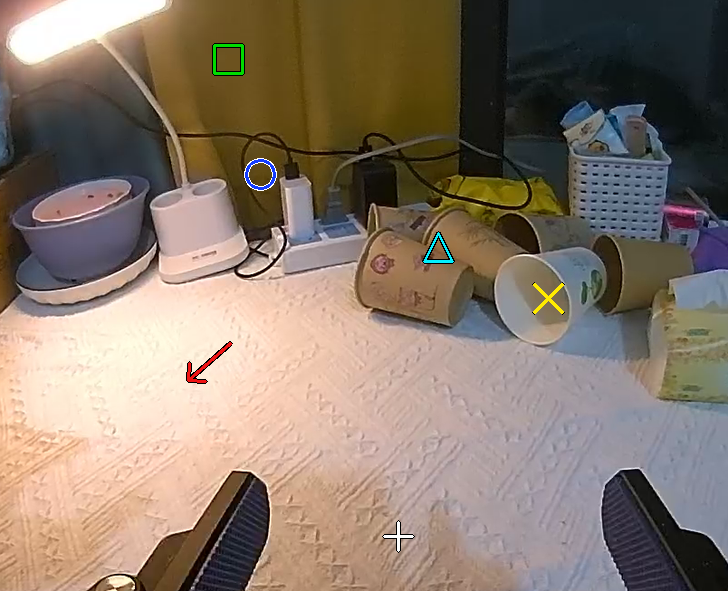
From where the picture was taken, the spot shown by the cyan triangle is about 19in away.
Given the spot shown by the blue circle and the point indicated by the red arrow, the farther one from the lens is the spot shown by the blue circle.
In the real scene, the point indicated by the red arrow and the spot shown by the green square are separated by 14in, point to point.
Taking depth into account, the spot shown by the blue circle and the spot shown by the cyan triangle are 10in apart.
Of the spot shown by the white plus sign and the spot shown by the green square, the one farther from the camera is the spot shown by the green square.
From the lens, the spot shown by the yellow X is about 16in away.
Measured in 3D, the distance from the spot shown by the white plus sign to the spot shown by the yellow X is 9in.
